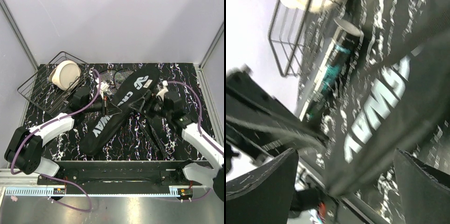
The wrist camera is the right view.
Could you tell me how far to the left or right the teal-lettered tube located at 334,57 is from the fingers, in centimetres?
left: 3.0 cm

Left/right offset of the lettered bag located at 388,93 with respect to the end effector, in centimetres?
right: 6.9 cm

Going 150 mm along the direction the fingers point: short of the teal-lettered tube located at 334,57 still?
yes

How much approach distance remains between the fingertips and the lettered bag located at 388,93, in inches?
~7.2 in

